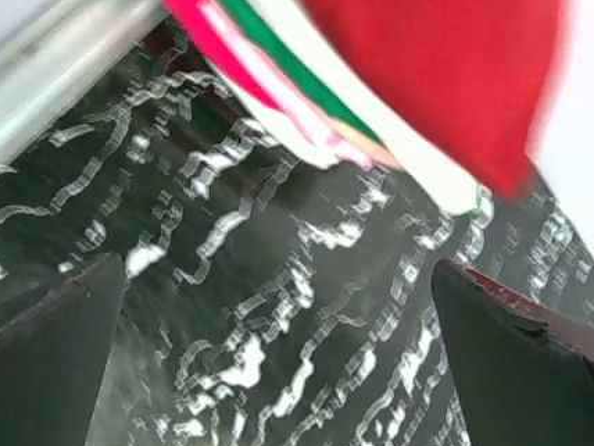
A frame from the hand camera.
- remaining TCP advance to the red t-shirt near (450, 3)?
Options: 9.8cm | 21.2cm
- 21.2cm
- Relative to my fingertips, how far to the side is the red t-shirt near (450, 3)?
Options: left by 9.7cm | right by 9.7cm
- right by 9.7cm
